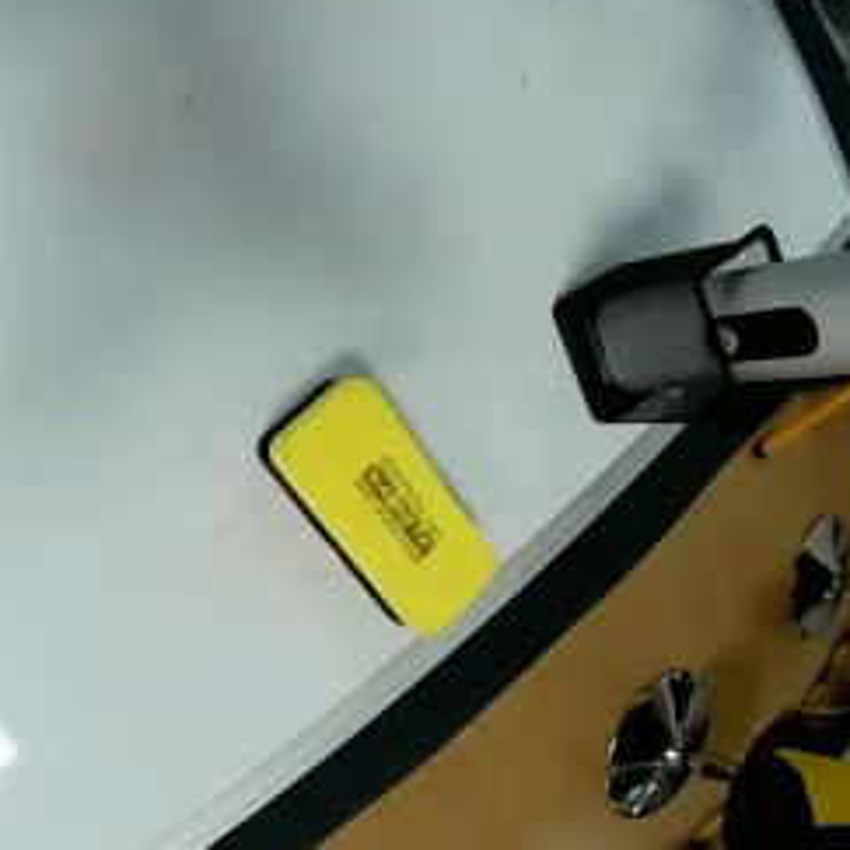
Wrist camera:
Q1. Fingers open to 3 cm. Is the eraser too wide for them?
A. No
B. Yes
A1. B.

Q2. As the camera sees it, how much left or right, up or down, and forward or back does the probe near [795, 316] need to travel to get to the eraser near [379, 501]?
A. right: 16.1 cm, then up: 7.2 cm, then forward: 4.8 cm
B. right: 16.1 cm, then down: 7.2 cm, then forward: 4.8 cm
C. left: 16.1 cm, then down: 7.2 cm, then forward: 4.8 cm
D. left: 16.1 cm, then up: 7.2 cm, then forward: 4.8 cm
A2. C.

